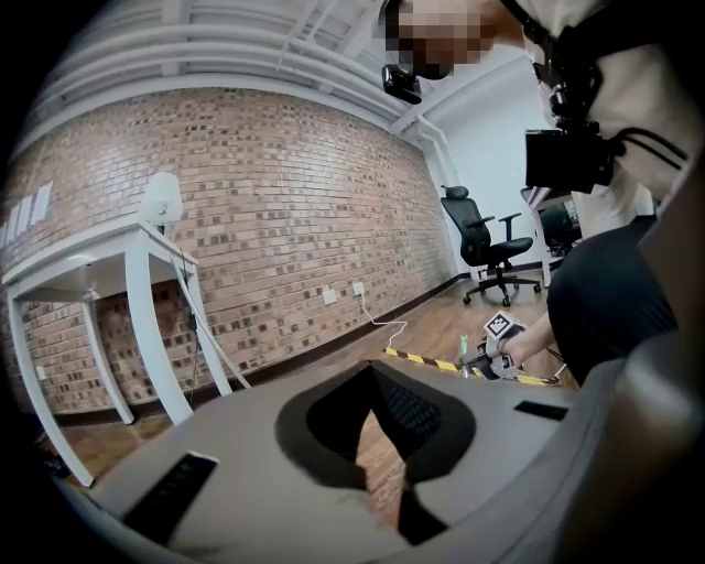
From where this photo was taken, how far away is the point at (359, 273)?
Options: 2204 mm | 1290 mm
1290 mm
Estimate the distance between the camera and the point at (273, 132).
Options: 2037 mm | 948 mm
948 mm
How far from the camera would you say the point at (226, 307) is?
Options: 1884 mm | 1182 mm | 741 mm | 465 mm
741 mm
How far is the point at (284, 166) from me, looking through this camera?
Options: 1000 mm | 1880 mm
1000 mm
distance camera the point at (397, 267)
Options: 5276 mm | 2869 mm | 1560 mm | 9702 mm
1560 mm
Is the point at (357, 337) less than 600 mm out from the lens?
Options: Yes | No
No
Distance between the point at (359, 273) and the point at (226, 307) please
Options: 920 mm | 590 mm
920 mm
